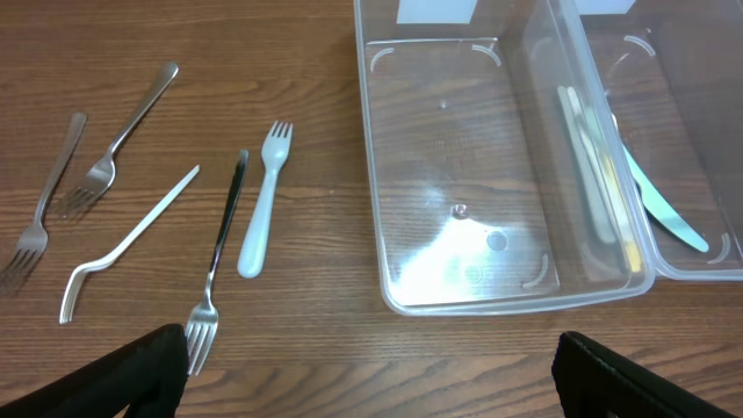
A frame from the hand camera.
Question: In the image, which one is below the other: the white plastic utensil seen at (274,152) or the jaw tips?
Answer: the jaw tips

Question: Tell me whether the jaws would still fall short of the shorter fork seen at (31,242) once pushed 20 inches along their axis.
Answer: no

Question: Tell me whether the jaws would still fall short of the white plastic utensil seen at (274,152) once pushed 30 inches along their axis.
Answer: no

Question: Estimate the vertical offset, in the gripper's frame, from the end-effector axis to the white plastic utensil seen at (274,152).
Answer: down 0.038 metres

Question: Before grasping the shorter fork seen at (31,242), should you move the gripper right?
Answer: no

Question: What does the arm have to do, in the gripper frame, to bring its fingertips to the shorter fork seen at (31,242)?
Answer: left 0.300 metres, down 0.098 metres and forward 0.212 metres

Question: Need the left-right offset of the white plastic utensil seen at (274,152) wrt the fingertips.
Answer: left 0.094 metres

